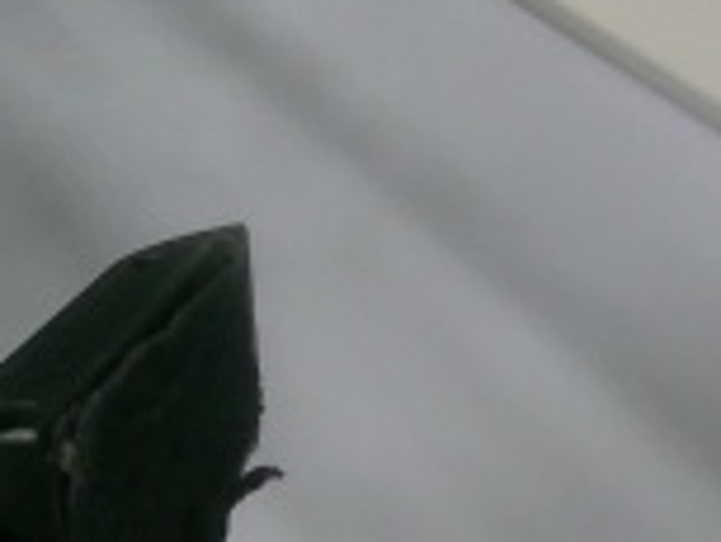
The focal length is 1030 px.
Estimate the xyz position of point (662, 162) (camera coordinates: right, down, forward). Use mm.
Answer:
(84, -30, 276)

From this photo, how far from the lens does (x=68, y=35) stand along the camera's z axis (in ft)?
1.148

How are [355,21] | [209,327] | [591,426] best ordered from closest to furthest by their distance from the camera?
1. [209,327]
2. [591,426]
3. [355,21]

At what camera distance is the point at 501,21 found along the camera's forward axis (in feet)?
1.049

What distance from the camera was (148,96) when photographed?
1.073 ft

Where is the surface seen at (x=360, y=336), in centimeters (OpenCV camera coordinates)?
(0.1, 1.7, 26.3)

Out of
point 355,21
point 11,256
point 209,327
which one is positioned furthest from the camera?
point 355,21

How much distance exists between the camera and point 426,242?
0.904ft

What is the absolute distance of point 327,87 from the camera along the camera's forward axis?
12.42 inches

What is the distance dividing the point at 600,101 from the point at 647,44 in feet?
0.070

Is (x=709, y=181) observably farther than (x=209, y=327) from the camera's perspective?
Yes

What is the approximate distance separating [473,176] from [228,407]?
0.672 feet

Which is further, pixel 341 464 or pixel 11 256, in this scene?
pixel 11 256

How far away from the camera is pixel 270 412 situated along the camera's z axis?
0.255 meters

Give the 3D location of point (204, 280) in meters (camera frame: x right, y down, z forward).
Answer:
(-0.012, 0.001, 0.085)

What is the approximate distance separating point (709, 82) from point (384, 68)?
0.099m

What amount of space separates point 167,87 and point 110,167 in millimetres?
33

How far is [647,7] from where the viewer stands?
0.296 m

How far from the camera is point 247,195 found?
0.297 meters

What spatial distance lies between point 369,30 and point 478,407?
139 mm

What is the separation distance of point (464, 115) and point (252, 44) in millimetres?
77

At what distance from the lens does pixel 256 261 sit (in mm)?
283

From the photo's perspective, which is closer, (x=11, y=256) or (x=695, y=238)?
(x=695, y=238)
